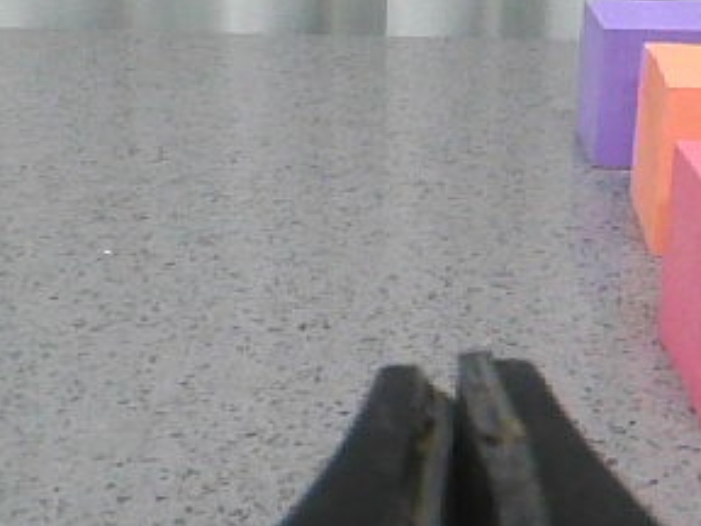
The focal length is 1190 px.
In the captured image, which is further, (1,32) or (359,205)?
(1,32)

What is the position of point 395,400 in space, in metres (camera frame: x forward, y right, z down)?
(0.112, 0.004, 0.013)

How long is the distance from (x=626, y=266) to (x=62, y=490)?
0.200 metres

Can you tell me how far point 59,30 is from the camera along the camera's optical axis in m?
0.699

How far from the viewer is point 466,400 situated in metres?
0.114

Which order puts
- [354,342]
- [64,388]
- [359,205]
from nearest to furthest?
1. [64,388]
2. [354,342]
3. [359,205]

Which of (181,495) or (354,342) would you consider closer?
(181,495)

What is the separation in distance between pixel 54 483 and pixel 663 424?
151mm

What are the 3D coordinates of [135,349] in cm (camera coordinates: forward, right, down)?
(34.9, -6.1, 2.4)

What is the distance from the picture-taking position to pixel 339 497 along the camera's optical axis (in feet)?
0.307

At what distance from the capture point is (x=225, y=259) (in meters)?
0.405

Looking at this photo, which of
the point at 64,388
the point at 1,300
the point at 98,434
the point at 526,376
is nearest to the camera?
the point at 526,376

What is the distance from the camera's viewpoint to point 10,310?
37.2 centimetres

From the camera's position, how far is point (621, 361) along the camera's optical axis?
339 millimetres

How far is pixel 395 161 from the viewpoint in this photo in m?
0.493

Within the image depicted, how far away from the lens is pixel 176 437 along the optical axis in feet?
1.008

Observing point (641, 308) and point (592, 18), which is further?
point (592, 18)

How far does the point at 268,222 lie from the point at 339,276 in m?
0.052

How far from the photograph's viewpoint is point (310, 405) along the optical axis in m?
0.319

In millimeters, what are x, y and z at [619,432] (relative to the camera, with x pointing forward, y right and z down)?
(307, 69, 43)

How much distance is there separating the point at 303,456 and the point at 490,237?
148mm

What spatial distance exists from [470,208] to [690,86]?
0.101 meters

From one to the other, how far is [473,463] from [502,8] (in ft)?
2.133
